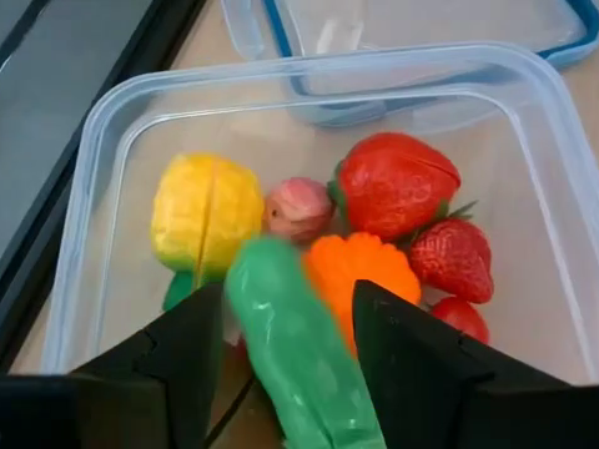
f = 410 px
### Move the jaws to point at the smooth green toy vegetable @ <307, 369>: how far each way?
Move 6mm to the right and 28mm down.

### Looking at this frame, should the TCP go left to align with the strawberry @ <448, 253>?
no

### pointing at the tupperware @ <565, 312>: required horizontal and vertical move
Translate 122mm to the right and 36mm down.

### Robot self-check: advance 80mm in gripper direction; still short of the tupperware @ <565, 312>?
no

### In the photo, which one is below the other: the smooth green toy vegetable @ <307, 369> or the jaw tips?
In the photo, the smooth green toy vegetable @ <307, 369> is below the jaw tips.

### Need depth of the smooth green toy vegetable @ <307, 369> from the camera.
Somewhere near 124mm.

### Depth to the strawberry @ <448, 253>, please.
It's about 152mm away.

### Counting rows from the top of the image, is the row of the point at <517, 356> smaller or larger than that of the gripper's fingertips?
The row number is larger for the point at <517, 356>.

